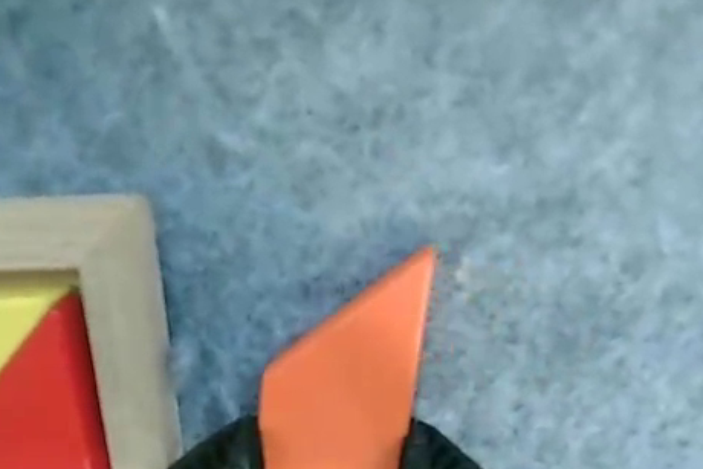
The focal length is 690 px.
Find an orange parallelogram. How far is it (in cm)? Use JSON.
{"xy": [335, 397], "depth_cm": 11.2}
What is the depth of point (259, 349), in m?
0.117
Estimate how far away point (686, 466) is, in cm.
12.3
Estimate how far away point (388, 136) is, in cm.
10.6
